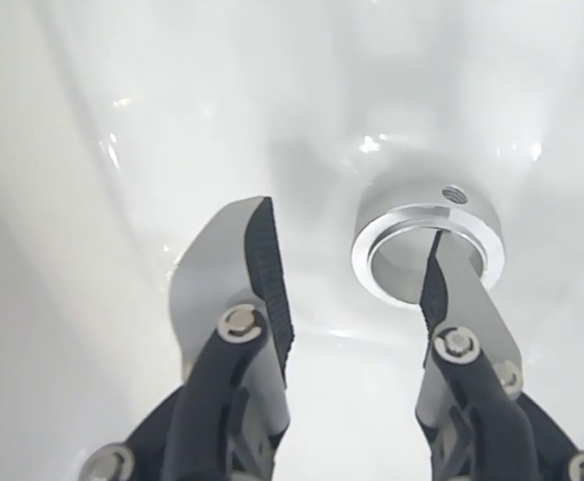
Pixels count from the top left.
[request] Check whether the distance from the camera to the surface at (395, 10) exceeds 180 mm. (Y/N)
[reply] N
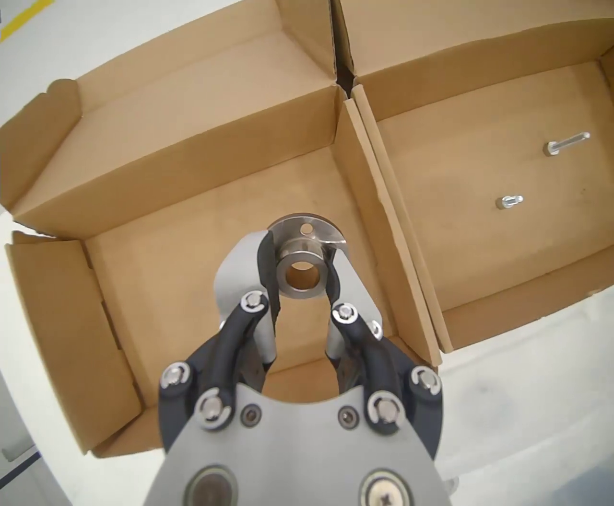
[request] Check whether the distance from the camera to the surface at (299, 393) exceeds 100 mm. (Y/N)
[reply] Y
